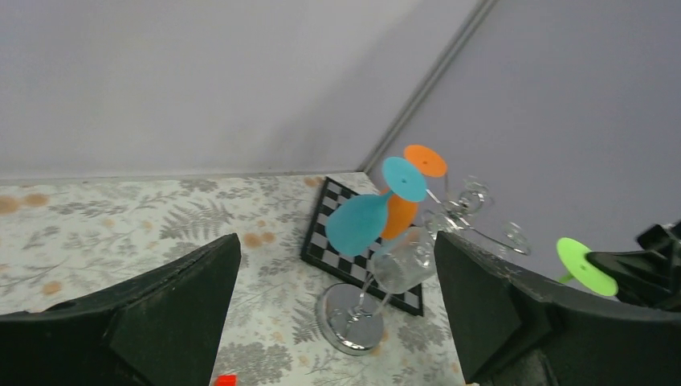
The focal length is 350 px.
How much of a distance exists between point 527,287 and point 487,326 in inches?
0.77

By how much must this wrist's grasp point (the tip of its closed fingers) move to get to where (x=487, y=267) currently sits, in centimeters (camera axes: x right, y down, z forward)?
(4.4, 0.2, -5.0)

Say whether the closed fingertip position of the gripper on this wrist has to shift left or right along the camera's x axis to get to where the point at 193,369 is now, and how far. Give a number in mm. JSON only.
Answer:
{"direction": "left", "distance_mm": 43}

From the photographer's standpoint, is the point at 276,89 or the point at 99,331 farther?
the point at 276,89

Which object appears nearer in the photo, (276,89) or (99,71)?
(99,71)

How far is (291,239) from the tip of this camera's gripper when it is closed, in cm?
63.0

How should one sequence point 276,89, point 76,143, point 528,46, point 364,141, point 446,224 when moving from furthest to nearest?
point 364,141 > point 528,46 > point 276,89 > point 76,143 > point 446,224

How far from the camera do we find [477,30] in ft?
2.88

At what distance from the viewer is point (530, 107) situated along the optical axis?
80.7 centimetres

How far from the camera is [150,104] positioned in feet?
1.92

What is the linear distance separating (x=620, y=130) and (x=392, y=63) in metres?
0.51

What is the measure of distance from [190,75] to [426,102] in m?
0.65

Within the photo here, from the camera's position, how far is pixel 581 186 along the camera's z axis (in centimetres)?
74.9

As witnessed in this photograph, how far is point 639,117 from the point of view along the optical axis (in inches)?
26.50

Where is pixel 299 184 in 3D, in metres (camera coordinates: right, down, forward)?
(-0.114, -0.032, 0.917)

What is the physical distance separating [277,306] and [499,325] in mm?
586

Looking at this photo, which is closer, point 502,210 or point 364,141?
point 502,210

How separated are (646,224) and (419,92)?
60.5cm

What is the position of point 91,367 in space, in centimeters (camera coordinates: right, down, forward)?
(-4.5, 3.1, 6.1)

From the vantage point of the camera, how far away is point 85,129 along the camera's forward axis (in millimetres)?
554

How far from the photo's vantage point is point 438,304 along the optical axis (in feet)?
2.83

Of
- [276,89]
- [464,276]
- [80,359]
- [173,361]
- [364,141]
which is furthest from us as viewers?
[364,141]

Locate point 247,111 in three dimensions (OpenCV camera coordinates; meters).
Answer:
(-0.195, -0.176, 0.712)

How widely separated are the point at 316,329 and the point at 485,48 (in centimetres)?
77.8

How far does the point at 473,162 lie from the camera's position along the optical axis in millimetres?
912

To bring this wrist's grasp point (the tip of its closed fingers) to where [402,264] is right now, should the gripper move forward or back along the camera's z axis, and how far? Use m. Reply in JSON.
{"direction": "forward", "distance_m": 0.294}

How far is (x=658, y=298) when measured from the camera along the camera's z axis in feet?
1.23
